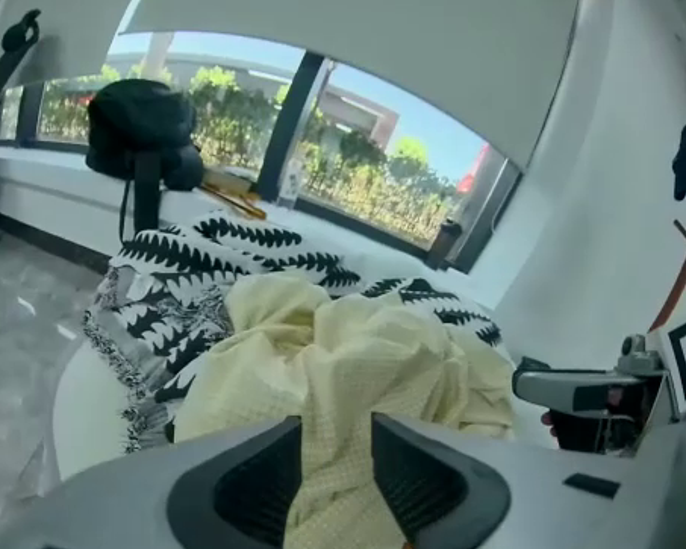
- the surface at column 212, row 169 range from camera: 685mm.
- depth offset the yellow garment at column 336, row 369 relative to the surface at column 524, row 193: -604mm.
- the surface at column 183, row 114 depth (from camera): 530mm.
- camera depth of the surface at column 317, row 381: 175mm.
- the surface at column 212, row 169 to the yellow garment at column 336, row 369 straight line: 800mm.
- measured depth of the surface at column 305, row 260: 387mm.
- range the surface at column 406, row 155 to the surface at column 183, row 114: 787mm.
